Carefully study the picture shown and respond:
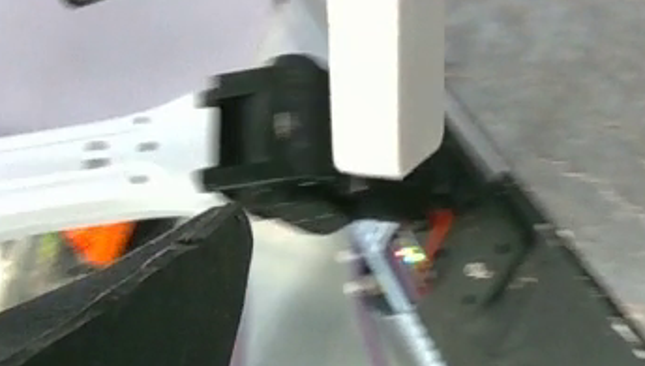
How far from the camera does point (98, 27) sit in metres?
0.735

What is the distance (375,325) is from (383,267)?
39mm

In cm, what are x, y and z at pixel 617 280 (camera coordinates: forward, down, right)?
(39.3, 5.0, 14.8)

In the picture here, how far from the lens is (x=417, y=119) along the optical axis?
21.1 cm

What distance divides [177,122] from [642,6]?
256mm

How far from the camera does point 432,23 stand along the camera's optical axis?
0.675 ft

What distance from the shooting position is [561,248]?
42.6cm

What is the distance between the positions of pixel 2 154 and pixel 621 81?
0.338 metres

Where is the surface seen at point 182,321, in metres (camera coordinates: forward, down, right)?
(0.125, 0.020, -0.019)

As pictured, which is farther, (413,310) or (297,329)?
(297,329)

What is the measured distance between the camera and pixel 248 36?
789 mm

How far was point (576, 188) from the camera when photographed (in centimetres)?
42.4

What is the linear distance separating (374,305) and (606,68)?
240 mm

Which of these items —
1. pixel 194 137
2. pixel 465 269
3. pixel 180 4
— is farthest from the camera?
pixel 180 4

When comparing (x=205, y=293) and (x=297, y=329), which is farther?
(x=297, y=329)

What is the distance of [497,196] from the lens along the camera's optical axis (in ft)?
1.538

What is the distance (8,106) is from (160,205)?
0.345 meters

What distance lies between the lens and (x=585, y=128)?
423mm

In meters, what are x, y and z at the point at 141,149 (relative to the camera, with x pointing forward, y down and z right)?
(0.460, -0.019, -0.093)

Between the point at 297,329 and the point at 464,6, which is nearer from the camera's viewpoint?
the point at 464,6

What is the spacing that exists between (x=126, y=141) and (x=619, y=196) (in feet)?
0.866

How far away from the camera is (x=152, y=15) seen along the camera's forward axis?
0.745m

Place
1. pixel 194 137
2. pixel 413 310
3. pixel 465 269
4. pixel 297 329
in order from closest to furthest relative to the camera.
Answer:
pixel 194 137
pixel 465 269
pixel 413 310
pixel 297 329
